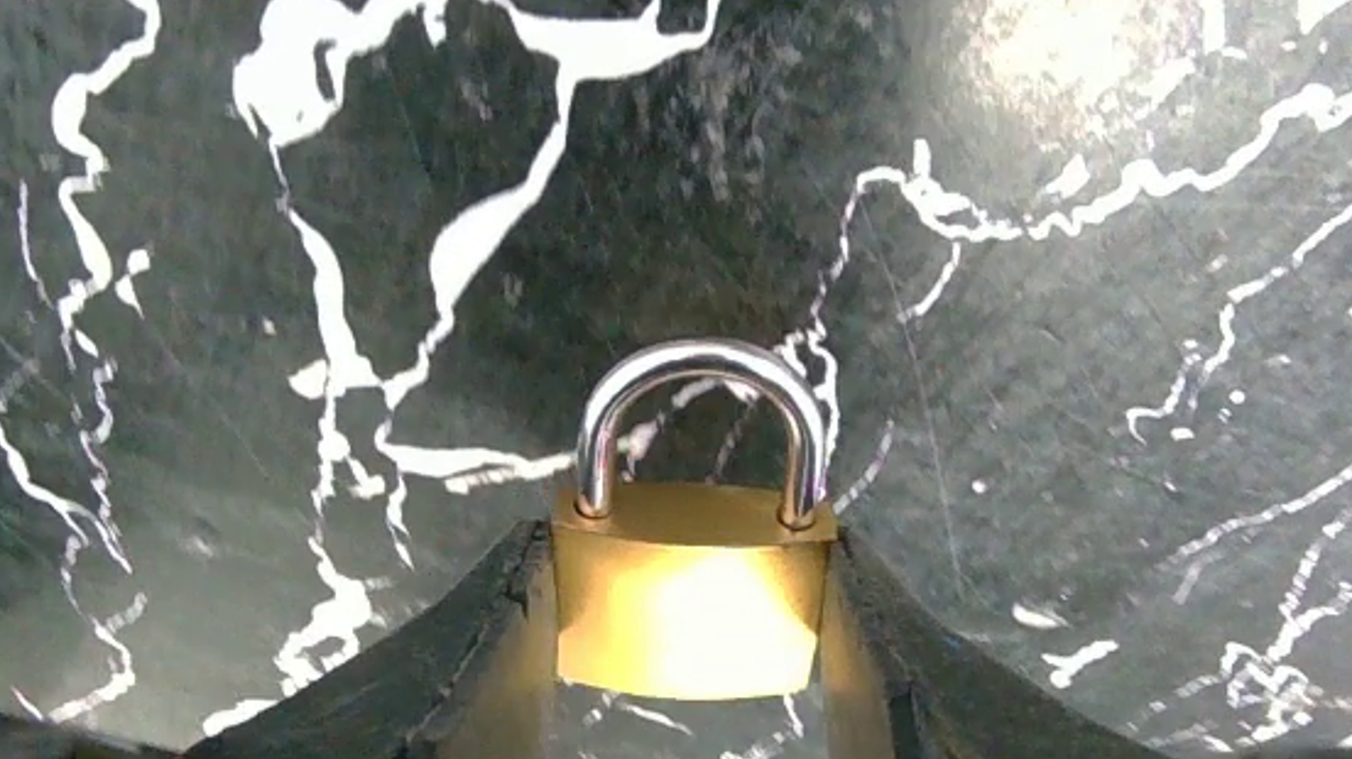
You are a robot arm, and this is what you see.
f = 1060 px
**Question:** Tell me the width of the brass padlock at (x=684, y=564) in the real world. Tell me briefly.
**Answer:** I'd put it at 3.7 cm.

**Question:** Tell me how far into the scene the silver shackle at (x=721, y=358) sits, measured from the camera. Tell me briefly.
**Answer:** Estimated at 13.0 cm.

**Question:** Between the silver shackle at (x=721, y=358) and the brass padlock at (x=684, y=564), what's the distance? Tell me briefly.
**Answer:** It comes to 2.6 cm.

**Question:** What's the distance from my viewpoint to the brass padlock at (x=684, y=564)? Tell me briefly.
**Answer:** That's 13.3 cm.

